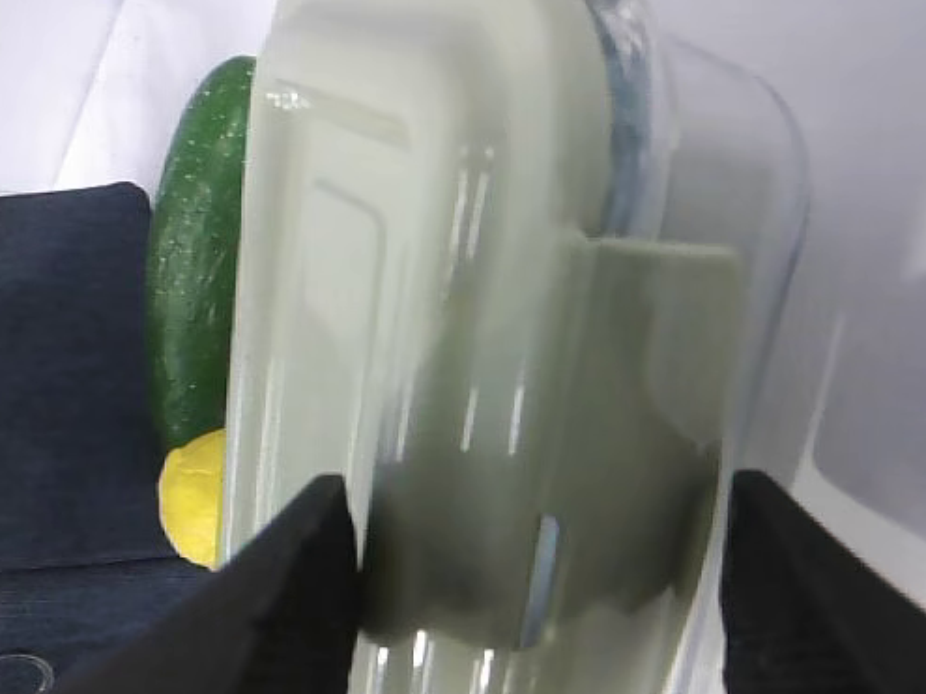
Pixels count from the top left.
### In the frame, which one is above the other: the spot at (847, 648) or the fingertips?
In the frame, the fingertips are above the spot at (847, 648).

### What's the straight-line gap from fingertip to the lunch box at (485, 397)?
0.033 m, roughly.

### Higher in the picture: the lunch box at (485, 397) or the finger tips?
The lunch box at (485, 397) is higher in the picture.

